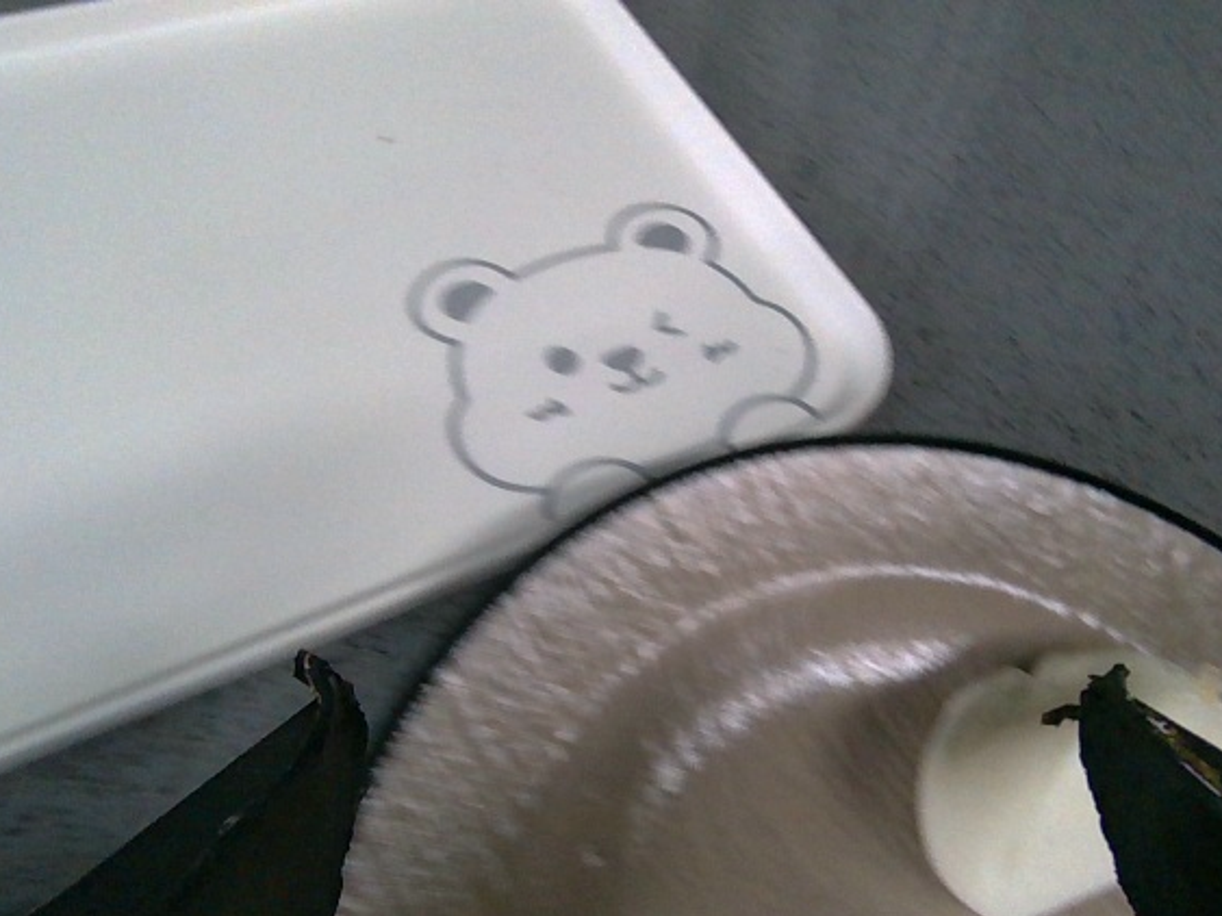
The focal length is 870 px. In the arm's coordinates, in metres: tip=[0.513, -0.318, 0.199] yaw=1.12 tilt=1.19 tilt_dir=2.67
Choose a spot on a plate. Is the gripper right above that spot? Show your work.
Plate: pixel (639, 825)
Spot straight below the gripper: (658, 898)
Gap right in the image ≈ -0.003 m
Gap up in the image ≈ 0.012 m
Image right, in the arm's axes = (cos(yaw), sin(yaw)) = (cos(1.12), sin(1.12)) = (0.436, 0.900)
Image up, in the arm's axes = (-sin(yaw), cos(yaw)) = (-0.900, 0.436)
Move = gap right * image right + gap up * image up = -0.003 * (0.436, 0.900) + 0.012 * (-0.900, 0.436) = (-0.012, 0.003) m
Target = tip + move = (0.513, -0.318) + (-0.012, 0.003) = (0.501, -0.315) m
Distance to move = sqrt((-0.012)^2 + 0.003^2) = 0.012 m
Lined up (within 0.02 m)? 0.012 < 0.02, so yes
